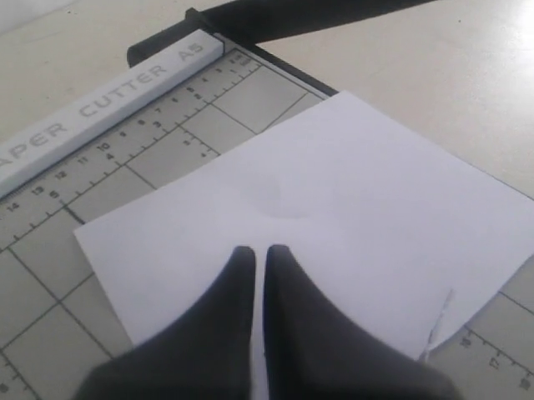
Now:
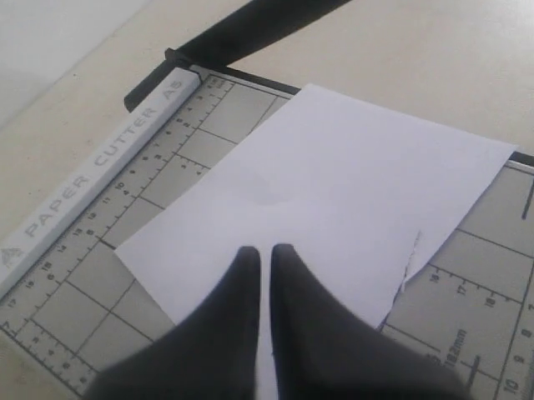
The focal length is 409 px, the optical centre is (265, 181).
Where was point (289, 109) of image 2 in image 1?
[320, 112]
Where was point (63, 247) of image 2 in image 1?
[15, 206]
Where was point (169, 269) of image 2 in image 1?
[147, 263]
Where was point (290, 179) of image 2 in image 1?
[311, 188]
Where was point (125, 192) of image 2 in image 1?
[109, 156]
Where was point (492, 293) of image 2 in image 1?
[528, 374]
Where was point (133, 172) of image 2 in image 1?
[123, 134]
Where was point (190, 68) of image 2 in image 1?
[215, 35]
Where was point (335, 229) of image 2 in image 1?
[357, 260]
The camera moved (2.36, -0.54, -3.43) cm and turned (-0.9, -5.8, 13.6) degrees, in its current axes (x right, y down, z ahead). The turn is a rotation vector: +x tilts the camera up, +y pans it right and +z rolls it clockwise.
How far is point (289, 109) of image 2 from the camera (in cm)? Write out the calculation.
Match in image 1: (320, 112)
Lens distortion: small
With the camera's turn undone = (320, 112) rotated by (0.9, 5.8, -13.6) degrees = (344, 88)
Shift in x = 344 − 289 = 55 px
Pixels from centre = 344 − 265 = 79 px
Depth = (focal length × move right − pixels from centre × move ahead) / shift = (409 × 2.36 − 79 × (-3.43)) / 55 = (965.24 − (-270.97)) / 55 = 1236.21 / 55 = 22.5 cm
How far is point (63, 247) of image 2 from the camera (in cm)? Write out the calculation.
Match in image 1: (15, 206)
Lens distortion: small
With the camera's turn undone = (15, 206) rotated by (0.9, 5.8, -13.6) degrees = (80, 249)
Shift in x = 80 − 63 = 17 px
Pixels from centre = 80 − 265 = -185 px
Depth = (focal length × move right − pixels from centre × move ahead) / shift = (409 × 2.36 − (-185) × (-3.43)) / 17 = (965.24 − 634.55) / 17 = 330.69 / 17 = 19.5 cm
